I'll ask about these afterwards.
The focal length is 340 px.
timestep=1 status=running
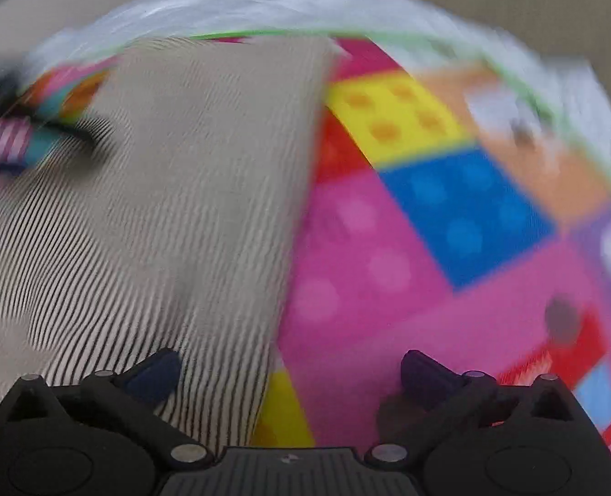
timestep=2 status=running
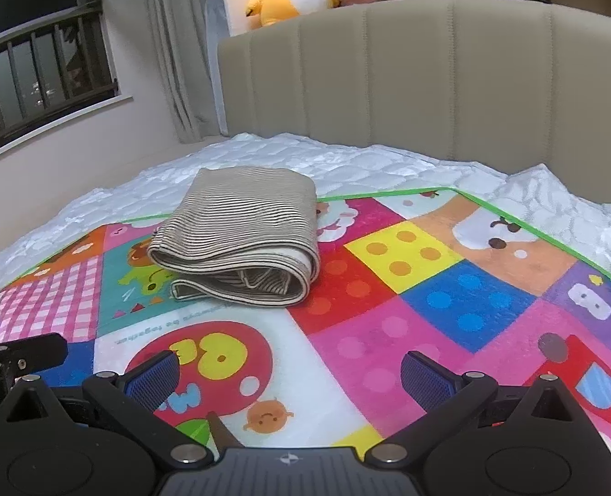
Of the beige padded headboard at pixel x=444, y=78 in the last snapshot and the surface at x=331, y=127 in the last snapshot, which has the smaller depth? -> Going with the beige padded headboard at pixel x=444, y=78 in the last snapshot.
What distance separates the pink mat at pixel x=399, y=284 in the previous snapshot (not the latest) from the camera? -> Roughly 16.3 centimetres.
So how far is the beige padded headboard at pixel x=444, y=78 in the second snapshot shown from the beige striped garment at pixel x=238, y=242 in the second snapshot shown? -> That's roughly 47.4 centimetres.
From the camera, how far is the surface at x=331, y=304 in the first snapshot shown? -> Somewhere near 15.7 centimetres.
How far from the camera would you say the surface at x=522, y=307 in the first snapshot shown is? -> The camera is 15.4 centimetres from the surface at x=522, y=307 in the first snapshot shown.
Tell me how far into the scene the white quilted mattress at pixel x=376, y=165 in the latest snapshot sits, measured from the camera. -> It's 58.2 centimetres away.
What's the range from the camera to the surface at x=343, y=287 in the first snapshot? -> About 16.2 centimetres from the camera.
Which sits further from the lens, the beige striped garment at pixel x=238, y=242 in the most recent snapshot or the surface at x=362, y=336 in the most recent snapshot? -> The beige striped garment at pixel x=238, y=242 in the most recent snapshot lies farther out.
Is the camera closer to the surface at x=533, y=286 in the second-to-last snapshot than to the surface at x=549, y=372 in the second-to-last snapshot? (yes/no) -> No.
